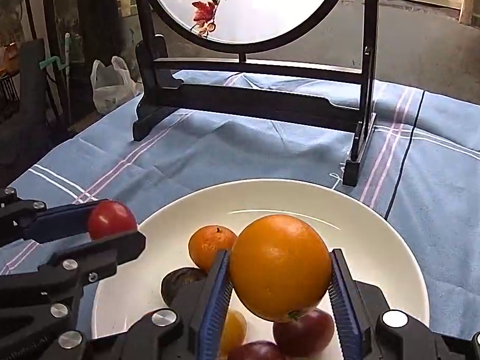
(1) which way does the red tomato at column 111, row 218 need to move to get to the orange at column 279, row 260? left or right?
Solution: Right
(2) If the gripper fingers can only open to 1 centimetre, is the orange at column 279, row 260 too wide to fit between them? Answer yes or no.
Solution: Yes
